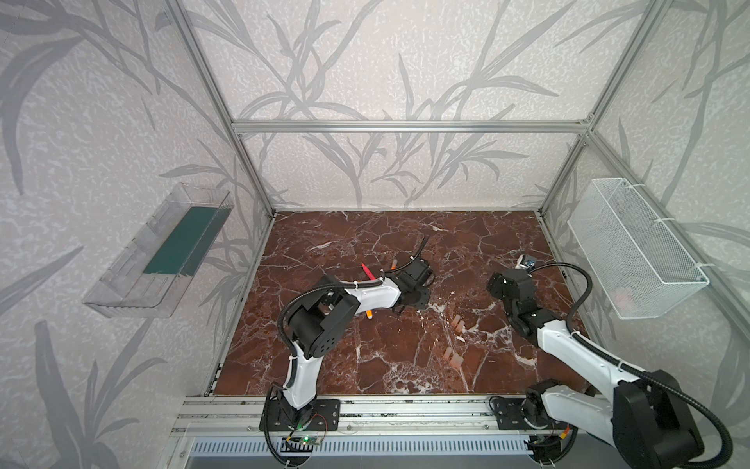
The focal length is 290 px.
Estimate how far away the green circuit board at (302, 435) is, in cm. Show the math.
Edge pixels: (284, 435), (319, 435)
Physical size ≈ 8.5 cm
Apparent size = 319 - 284 = 35 px
Depth = focal length · physical size / apparent size = 290 · 8.5 / 35 = 70.4 cm
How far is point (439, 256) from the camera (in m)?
1.089
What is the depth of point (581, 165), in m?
1.054
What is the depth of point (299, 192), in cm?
120.6
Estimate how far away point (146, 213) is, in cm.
66.7
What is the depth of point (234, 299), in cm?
101.6
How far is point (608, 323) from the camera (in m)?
0.920
